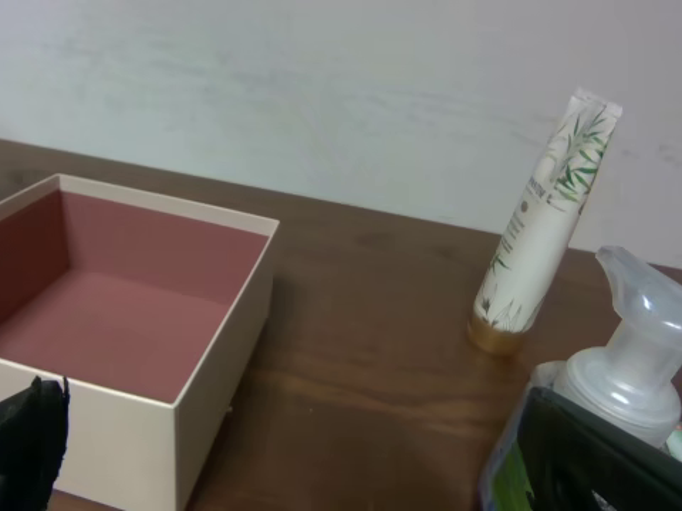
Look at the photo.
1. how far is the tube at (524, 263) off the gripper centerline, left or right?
0.169 metres right, roughly.
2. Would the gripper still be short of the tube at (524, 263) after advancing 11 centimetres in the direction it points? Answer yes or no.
yes
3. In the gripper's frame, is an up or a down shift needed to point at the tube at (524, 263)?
Move down.
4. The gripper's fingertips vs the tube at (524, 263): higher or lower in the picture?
The gripper's fingertips are lower in the picture.
